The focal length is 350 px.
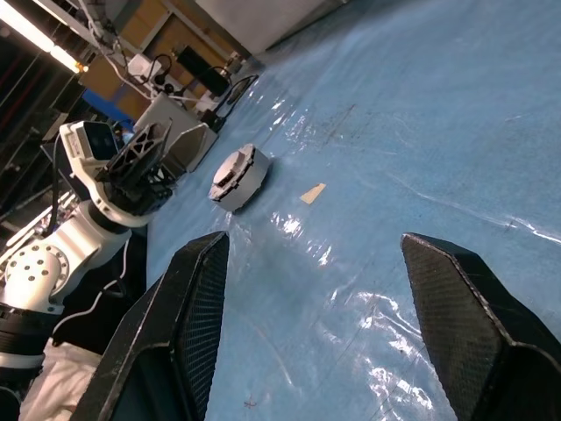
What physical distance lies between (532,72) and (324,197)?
171 millimetres

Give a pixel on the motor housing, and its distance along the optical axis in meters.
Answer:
[236, 176], 0.426 meters

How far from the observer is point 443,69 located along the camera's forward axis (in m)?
0.292

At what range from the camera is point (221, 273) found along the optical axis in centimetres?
9.1

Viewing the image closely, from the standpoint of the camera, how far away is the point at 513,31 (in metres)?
0.255

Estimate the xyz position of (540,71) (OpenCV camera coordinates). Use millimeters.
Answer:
(163, -87, 213)

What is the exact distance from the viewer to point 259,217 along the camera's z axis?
0.394 metres

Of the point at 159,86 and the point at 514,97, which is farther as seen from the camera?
the point at 159,86

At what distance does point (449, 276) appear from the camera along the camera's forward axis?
0.077 m

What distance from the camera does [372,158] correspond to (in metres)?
0.295

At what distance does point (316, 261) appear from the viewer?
0.267 m

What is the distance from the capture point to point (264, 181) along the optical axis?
451 millimetres

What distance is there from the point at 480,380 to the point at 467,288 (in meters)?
0.017

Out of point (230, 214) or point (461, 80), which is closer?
point (461, 80)

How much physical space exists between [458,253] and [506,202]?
0.126m

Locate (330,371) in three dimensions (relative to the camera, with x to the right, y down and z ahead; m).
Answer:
(0.031, 0.091, 0.198)

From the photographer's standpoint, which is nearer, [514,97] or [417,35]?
[514,97]

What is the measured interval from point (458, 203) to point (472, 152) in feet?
0.128
